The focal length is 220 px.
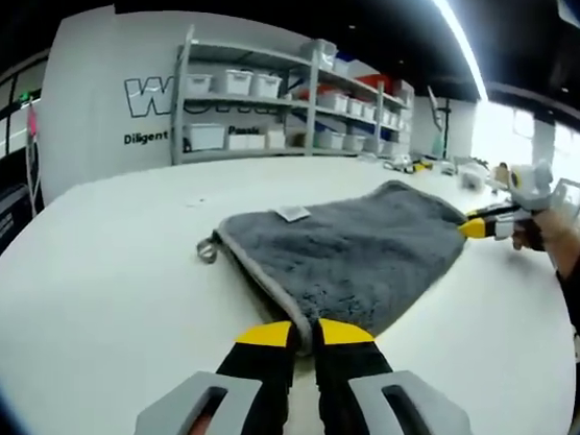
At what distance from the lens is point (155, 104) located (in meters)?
1.887

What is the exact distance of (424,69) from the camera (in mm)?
3121

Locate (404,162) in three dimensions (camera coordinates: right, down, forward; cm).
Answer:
(58.4, -28.9, 100.7)

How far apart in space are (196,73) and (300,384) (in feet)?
9.157

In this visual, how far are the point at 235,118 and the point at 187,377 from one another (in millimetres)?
2861

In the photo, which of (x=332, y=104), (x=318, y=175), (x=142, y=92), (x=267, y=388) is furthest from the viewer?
(x=332, y=104)

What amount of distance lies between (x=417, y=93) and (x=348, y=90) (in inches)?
119.72

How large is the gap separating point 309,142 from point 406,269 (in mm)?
2572

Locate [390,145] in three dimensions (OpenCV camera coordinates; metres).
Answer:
(1.997, -1.457, 3.943)

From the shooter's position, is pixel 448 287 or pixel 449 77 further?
pixel 449 77

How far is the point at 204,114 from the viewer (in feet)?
7.489

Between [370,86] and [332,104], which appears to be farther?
[370,86]

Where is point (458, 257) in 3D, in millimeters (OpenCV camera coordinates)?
(220, 51, 225)

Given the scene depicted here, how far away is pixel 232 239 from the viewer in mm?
192

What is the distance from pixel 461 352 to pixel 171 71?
9.447 feet

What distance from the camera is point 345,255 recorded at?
0.176 m

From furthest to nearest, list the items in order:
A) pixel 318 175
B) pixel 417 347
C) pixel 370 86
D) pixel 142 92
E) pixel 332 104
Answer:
pixel 370 86, pixel 332 104, pixel 142 92, pixel 318 175, pixel 417 347

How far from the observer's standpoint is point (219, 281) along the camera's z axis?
0.182m

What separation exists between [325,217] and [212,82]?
2.284 metres

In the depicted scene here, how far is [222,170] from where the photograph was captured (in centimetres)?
69.7

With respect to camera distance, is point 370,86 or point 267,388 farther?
point 370,86

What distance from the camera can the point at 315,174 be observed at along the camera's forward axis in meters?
0.681

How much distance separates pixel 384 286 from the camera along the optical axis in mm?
146
